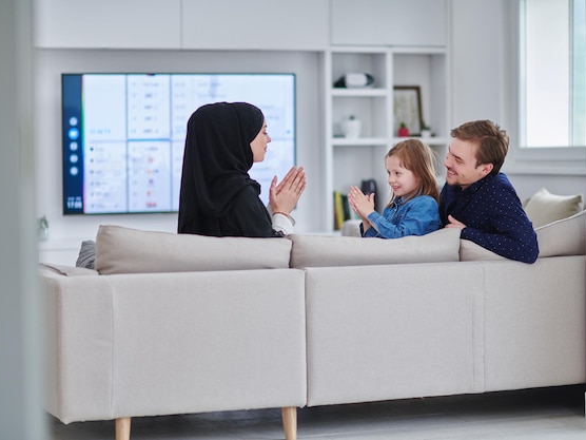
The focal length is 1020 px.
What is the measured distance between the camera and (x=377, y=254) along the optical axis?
142 inches

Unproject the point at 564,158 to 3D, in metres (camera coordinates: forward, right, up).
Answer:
(6.23, 1.67, 0.38)

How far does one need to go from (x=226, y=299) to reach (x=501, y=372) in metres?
1.08

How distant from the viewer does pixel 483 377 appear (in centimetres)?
370

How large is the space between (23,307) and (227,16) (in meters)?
5.90

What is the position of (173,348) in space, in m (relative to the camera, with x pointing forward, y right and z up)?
(3.33, -0.39, -0.42)

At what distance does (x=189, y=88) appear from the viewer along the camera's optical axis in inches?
281

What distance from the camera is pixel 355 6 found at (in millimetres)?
7186

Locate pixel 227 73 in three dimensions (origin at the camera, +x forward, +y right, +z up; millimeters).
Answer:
(7221, -466, 1037)

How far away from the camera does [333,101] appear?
7618 millimetres

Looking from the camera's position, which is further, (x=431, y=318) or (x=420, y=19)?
(x=420, y=19)

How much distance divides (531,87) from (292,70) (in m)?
1.75

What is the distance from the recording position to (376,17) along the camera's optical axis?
7243 mm

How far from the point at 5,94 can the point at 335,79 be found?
252 inches

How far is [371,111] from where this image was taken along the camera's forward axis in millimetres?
7665

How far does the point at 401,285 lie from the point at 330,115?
12.5ft

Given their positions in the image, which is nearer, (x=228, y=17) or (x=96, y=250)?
(x=96, y=250)

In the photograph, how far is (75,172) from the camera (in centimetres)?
700

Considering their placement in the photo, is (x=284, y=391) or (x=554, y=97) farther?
(x=554, y=97)

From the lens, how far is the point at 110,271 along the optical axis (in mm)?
3353

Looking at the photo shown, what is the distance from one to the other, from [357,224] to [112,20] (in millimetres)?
2209
